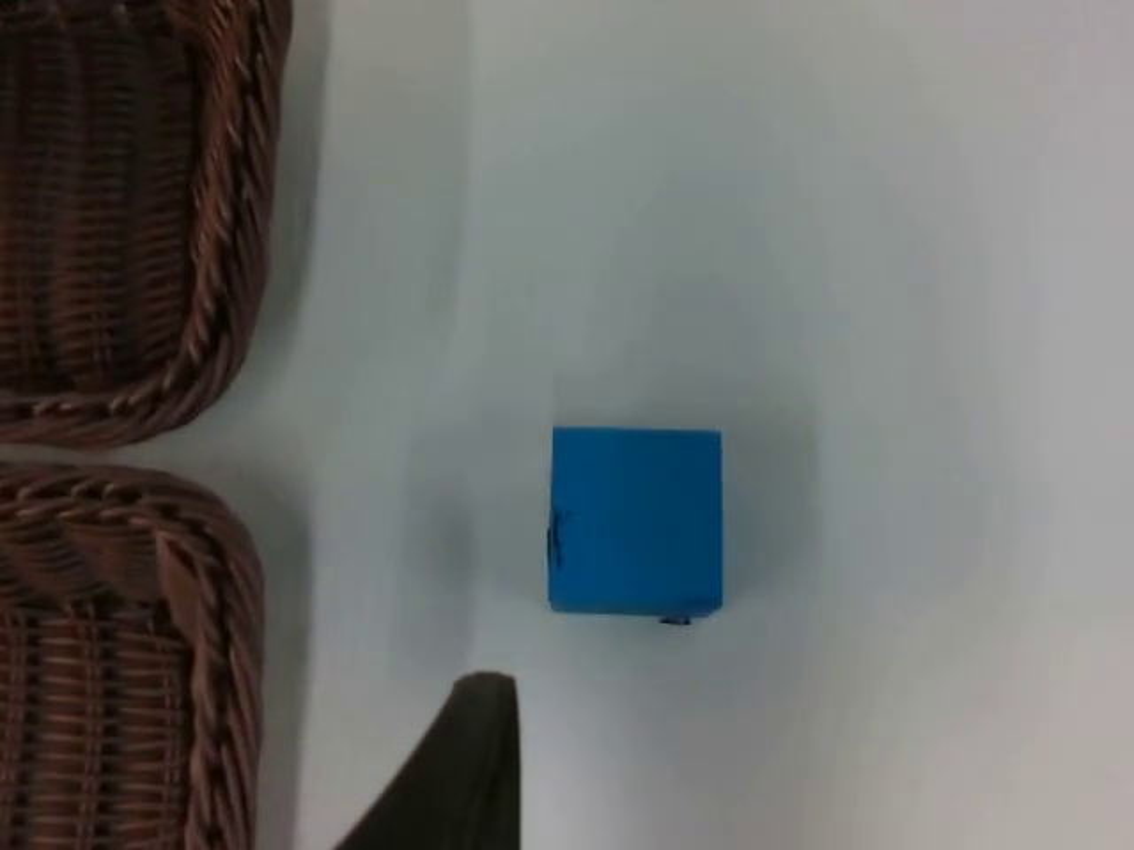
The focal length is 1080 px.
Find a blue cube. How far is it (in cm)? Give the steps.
Pixel: (635, 530)
Edge pixels: (550, 525), (722, 525)
Apparent size = 722 - 550 = 172 px
Real size: about 4.8 cm
Distance from the camera = focal length * real size / apparent size = 1080 * 4.8 / 172 = 30.1 cm
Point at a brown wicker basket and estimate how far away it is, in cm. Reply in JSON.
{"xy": [139, 105], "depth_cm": 37.2}
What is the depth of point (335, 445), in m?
0.357
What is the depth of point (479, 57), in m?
0.391
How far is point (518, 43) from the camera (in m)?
0.392
